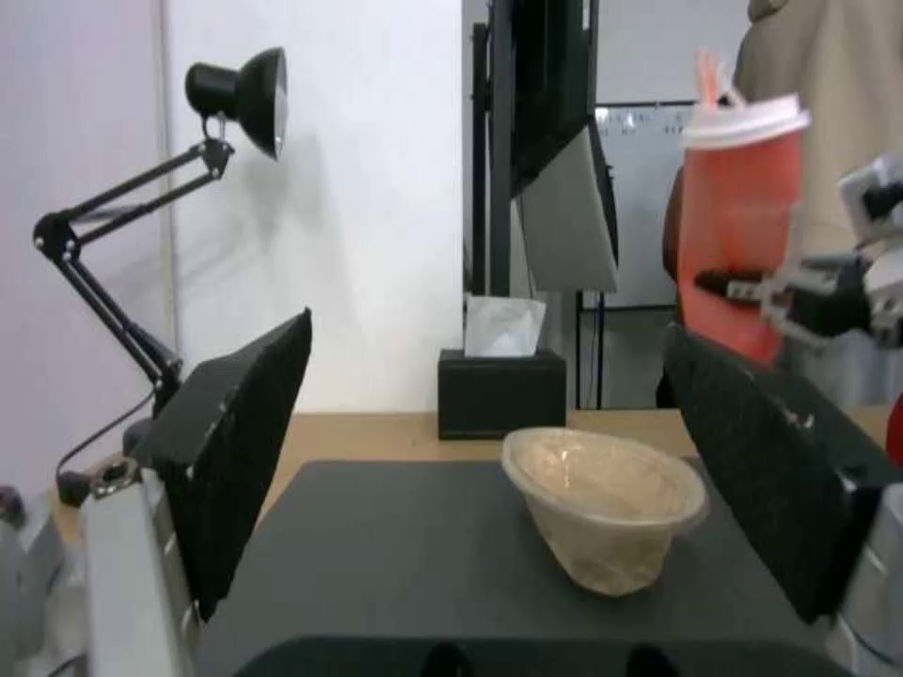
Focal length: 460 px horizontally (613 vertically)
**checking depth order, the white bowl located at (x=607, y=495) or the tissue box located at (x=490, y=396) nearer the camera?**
the white bowl

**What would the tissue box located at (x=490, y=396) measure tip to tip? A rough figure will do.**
approx. 19 centimetres

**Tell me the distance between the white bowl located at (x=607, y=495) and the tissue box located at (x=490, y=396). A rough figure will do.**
approx. 27 centimetres

